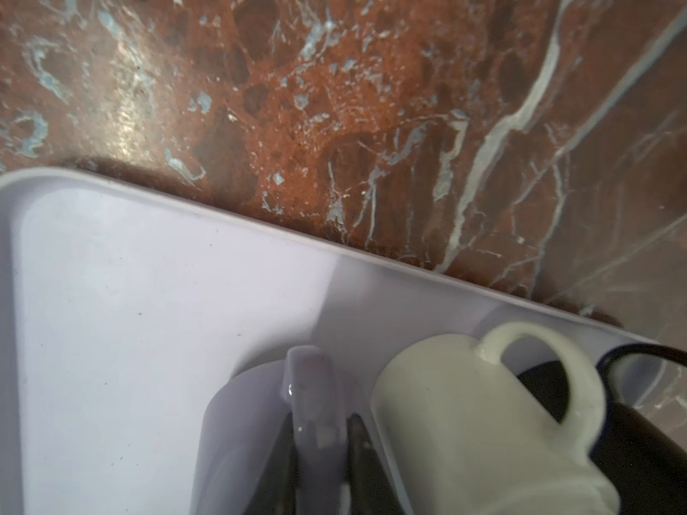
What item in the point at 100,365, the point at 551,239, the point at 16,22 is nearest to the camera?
the point at 16,22

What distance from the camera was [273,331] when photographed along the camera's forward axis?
14.8cm

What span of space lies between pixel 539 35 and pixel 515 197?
0.207ft

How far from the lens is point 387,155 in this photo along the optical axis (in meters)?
0.130

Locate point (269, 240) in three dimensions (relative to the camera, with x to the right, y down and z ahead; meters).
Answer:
(-0.034, -0.007, 0.128)

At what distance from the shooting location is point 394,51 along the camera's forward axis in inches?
4.55

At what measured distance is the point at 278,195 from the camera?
4.94 inches

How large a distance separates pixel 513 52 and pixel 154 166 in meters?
0.152

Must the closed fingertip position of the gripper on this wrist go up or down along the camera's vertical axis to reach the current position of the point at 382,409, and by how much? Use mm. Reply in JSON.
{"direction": "down", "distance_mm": 29}

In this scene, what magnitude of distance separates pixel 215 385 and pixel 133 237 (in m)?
0.085

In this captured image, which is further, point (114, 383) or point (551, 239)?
point (551, 239)

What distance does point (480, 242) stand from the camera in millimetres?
159

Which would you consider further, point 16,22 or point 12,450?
point 12,450

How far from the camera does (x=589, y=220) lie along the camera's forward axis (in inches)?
6.69

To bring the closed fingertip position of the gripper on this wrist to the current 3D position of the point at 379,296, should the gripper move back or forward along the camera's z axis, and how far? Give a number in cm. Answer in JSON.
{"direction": "forward", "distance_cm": 6.0}

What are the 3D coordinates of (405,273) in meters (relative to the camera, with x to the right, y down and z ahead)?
(0.031, 0.008, 0.151)

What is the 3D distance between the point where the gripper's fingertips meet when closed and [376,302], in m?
0.073

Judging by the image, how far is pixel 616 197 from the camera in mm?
168

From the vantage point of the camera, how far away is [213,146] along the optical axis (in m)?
0.112

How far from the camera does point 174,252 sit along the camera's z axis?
0.397ft

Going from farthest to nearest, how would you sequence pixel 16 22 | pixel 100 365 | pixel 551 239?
pixel 551 239 > pixel 100 365 > pixel 16 22

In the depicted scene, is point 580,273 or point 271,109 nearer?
point 271,109

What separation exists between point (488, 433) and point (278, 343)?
0.101m

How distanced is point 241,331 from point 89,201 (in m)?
0.083

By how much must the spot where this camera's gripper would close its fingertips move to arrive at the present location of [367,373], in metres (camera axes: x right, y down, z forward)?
(0.023, 0.014, 0.080)

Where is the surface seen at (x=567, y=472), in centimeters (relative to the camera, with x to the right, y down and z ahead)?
(7.9, 7.2, 11.1)

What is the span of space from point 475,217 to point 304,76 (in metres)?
0.103
